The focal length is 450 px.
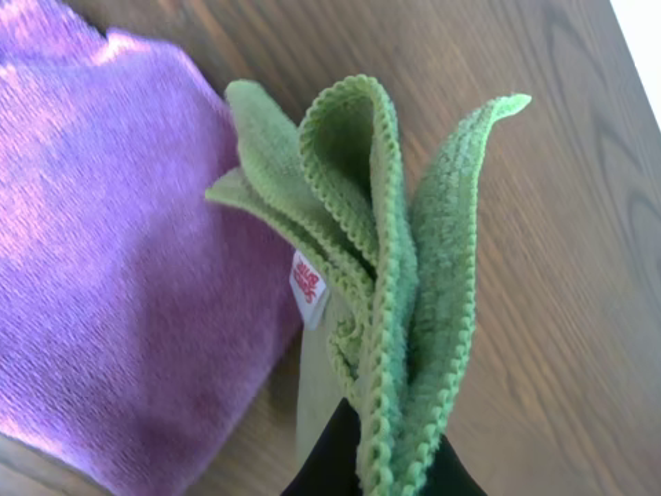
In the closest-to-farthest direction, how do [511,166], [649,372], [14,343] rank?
[14,343] < [511,166] < [649,372]

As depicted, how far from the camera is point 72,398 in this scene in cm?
14.9

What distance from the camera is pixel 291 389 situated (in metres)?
0.229

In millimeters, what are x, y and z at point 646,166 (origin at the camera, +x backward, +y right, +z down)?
(-431, 328, -85)

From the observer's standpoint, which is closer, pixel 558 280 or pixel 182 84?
pixel 182 84

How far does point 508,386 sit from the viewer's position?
0.320m

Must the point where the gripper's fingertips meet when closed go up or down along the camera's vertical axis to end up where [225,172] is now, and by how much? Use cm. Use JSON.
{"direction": "up", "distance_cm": 6.2}

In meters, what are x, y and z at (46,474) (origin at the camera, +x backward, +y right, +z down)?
(-0.178, -0.107, 0.086)

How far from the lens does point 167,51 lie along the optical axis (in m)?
0.160

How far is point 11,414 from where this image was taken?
142 millimetres

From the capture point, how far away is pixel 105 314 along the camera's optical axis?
0.508ft

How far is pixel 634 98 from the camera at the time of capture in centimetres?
41.3

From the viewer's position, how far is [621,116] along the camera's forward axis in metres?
0.401

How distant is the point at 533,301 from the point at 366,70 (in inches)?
8.43

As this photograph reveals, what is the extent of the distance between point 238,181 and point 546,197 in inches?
10.55

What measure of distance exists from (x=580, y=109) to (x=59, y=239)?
15.17 inches

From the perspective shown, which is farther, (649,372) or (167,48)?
(649,372)

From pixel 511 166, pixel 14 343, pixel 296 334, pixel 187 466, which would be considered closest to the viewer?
pixel 14 343

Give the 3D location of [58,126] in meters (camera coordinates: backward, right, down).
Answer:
(-0.146, -0.083, -0.038)

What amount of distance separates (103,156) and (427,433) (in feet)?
0.447

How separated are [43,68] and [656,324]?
557mm

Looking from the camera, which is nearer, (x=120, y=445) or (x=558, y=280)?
(x=120, y=445)

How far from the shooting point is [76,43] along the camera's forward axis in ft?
0.509

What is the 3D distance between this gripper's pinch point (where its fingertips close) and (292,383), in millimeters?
141

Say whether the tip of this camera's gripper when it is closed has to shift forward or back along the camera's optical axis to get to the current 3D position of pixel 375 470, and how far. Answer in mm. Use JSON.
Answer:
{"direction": "back", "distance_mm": 34}

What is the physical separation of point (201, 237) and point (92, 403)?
64 mm

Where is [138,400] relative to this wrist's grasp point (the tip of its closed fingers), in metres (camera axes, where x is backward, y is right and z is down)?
(-0.064, -0.074, 0.018)
